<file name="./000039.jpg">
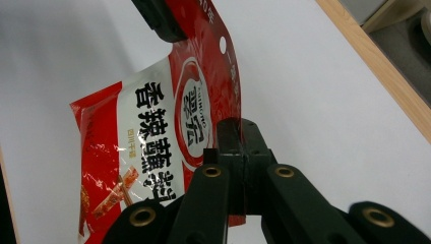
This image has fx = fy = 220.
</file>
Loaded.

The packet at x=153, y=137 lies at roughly 188mm from the camera.
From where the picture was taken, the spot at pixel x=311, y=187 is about 64mm away.
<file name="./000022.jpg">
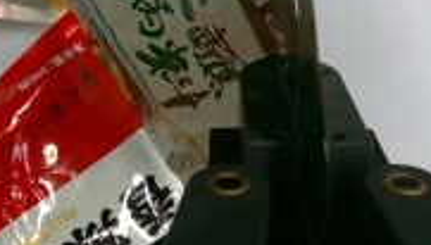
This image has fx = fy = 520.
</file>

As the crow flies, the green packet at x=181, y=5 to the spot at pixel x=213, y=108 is 36mm.
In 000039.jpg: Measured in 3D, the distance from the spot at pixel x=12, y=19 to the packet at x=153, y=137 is 251mm.
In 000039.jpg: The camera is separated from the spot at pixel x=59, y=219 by 199mm.
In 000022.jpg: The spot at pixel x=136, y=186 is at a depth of 256mm.
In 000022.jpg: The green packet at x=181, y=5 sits 123mm from the camera.
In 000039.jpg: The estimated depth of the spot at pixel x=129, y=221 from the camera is 54mm.
